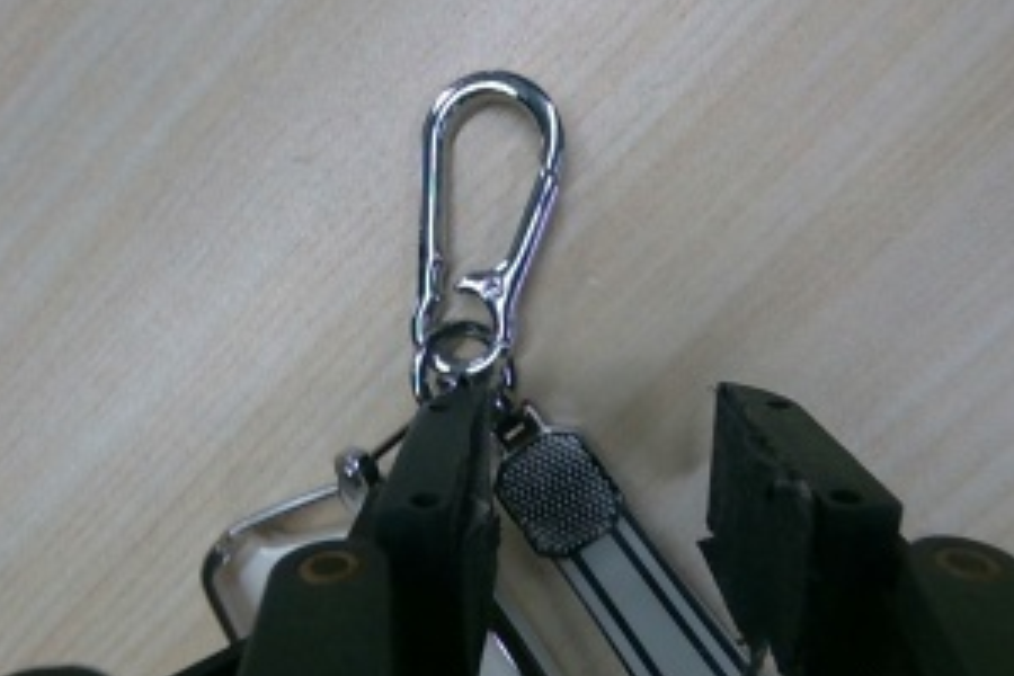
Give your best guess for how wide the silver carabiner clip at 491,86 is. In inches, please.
0.7 in
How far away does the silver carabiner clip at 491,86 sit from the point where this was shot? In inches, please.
4.4 in
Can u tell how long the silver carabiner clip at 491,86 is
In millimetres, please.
46 mm
